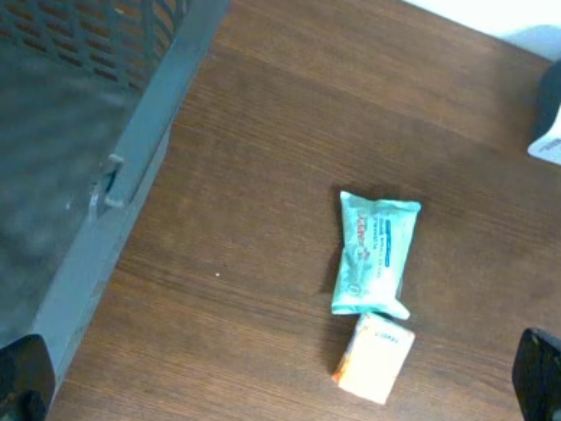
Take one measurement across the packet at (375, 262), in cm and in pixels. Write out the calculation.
Physical size ≈ 11.6 cm
Edges: (371, 312), (380, 201)
Apparent size = √((380 - 371)² + (312 - 201)²) = 111 px
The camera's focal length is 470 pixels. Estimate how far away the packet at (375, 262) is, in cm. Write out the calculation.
Depth = focal length · physical size / apparent size = 470 · 11.6 / 111 = 49.1 cm
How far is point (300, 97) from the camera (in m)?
0.53
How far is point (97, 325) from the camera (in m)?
0.44
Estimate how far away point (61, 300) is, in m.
0.19
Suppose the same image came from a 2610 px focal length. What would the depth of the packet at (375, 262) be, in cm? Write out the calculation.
Depth = focal length · physical size / apparent size = 2610 · 11.6 / 111 = 272.8 cm
